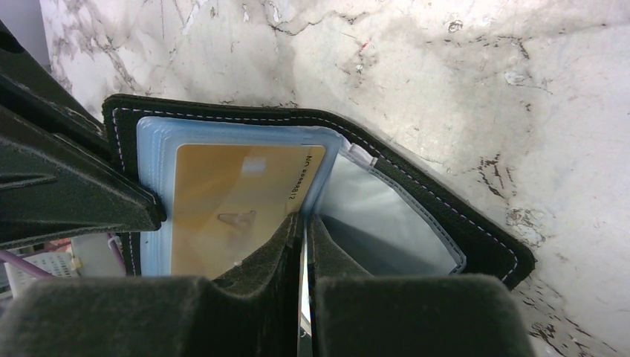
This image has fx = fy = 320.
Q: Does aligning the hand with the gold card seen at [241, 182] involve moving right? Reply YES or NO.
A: NO
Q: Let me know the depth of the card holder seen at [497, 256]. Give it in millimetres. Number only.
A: 98
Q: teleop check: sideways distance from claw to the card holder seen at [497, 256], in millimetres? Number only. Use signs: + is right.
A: 61
